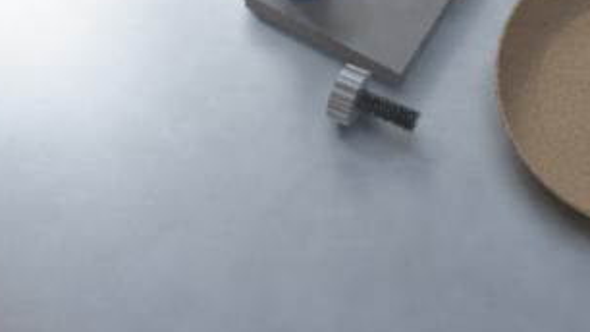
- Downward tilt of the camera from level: 68 deg
